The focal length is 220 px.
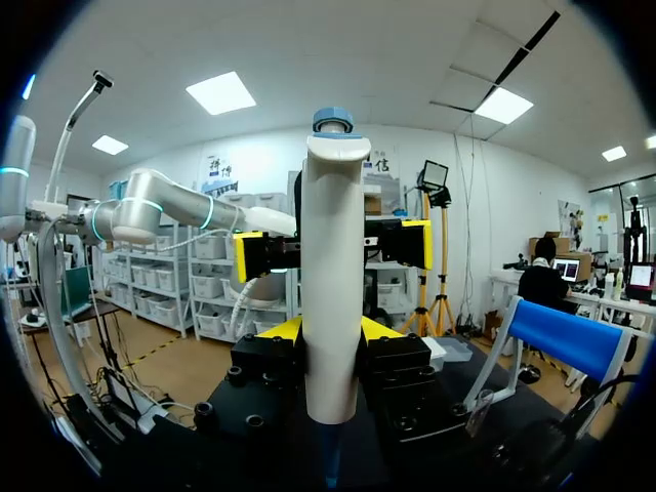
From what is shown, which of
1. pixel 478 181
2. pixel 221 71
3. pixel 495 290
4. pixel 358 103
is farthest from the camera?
pixel 478 181

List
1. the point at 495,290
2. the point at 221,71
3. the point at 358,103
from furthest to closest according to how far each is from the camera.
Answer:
1. the point at 495,290
2. the point at 358,103
3. the point at 221,71

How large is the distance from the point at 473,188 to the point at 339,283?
2.997 m

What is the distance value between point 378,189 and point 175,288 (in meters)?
2.482

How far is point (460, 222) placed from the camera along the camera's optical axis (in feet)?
7.638

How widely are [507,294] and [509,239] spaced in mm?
789

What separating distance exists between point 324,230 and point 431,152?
2.852m

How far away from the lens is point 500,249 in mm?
2280

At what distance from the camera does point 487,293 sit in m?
2.248

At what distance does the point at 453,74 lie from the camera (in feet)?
4.190

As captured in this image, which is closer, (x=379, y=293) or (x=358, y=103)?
(x=379, y=293)

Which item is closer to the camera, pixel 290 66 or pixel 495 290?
pixel 290 66

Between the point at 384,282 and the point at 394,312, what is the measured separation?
13.50 inches

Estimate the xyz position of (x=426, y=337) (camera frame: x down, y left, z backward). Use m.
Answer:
(0.323, -0.311, -0.610)

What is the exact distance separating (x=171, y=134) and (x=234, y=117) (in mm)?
1116

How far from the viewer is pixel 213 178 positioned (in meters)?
2.518

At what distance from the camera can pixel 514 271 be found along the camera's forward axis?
1659 millimetres

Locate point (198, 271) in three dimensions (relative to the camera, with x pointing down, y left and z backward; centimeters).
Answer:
(40.9, 172.9, -238.9)

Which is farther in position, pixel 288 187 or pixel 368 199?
pixel 368 199

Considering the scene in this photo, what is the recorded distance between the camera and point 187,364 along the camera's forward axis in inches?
55.18

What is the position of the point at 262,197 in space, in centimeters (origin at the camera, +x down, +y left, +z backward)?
(-40.2, 66.2, -196.7)

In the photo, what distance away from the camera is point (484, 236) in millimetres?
2305

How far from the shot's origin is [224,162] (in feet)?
8.278
